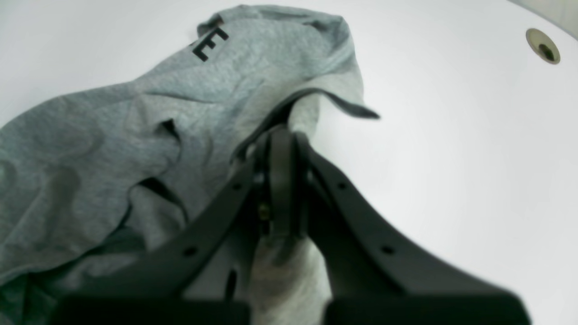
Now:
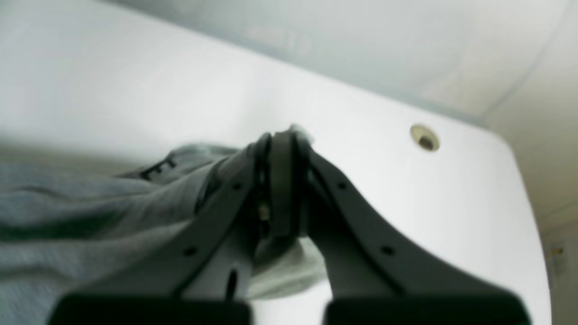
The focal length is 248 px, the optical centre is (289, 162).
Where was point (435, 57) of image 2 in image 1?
out of view
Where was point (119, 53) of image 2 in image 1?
out of view
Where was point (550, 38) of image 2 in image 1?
out of view
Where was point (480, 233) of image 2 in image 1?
out of view
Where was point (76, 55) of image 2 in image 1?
out of view
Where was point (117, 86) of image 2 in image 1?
out of view
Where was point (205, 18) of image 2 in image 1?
out of view
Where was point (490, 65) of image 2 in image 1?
out of view
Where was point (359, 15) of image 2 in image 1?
out of view
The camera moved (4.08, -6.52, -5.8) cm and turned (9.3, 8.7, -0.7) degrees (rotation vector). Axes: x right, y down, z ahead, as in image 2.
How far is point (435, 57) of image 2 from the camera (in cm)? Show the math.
In image 1: out of view, so can't triangulate
Depth by eye ≈ 51.0 cm
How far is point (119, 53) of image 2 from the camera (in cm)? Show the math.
In image 1: out of view, so can't triangulate
Depth by eye ≈ 42.1 cm
